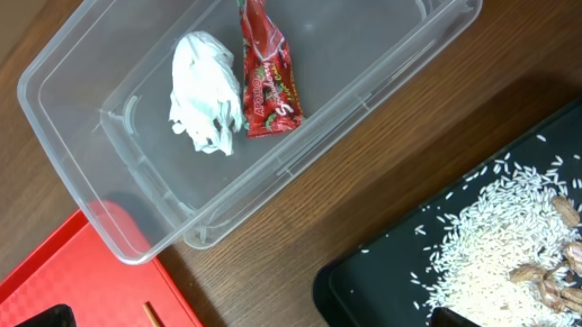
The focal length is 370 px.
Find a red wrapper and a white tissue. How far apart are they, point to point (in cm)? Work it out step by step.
Red wrapper: at (272, 110), depth ~ 31.1 cm
White tissue: at (205, 93), depth ~ 32.0 cm
Offset across the image ~ 6.1 cm
Depth offset = 32.0 - 31.1 = 0.9 cm
Straight-line distance = sqrt(offset across the image**2 + depth offset**2) = sqrt(6.1**2 + 0.9**2) = 6.2 cm
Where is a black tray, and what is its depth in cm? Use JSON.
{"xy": [365, 291], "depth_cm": 30.5}
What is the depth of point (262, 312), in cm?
33.4
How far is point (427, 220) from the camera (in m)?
0.291
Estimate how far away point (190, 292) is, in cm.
35.6
